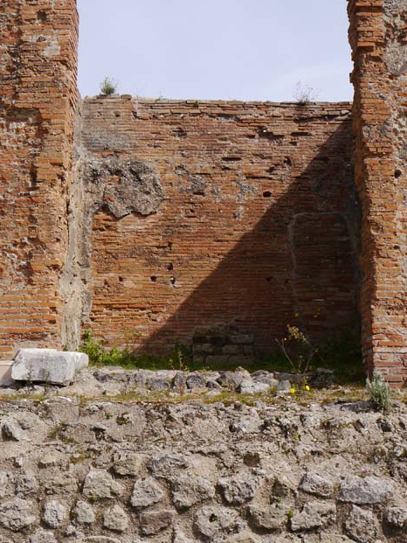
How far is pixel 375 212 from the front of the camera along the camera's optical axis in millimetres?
7164

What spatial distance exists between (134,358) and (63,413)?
13.2 ft

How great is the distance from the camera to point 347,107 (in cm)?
1077

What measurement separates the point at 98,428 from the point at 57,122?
3812 mm

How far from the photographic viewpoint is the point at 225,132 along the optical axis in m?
10.5

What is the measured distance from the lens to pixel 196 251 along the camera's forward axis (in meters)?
9.97

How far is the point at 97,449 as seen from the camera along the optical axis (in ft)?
16.6

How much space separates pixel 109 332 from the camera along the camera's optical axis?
31.4ft

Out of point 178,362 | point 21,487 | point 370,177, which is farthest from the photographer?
point 178,362

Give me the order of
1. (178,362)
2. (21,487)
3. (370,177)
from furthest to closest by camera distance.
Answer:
1. (178,362)
2. (370,177)
3. (21,487)

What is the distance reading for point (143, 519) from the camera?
15.8 ft

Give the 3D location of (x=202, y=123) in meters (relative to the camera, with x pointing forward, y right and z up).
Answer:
(10.50, -0.02, 2.04)

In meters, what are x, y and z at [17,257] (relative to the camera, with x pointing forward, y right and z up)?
(7.64, -1.83, 0.14)

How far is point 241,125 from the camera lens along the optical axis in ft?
34.6

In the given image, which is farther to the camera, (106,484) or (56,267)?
(56,267)

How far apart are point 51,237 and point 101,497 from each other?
3.38 meters

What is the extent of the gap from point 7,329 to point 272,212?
4152mm

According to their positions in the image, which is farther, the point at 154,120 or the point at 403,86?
the point at 154,120

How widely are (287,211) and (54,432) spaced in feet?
18.8

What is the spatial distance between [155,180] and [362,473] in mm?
6050

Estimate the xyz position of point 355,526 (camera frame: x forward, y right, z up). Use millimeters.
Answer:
(4765, 930, -1561)

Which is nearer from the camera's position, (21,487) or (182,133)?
(21,487)

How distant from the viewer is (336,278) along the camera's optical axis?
9.72 meters
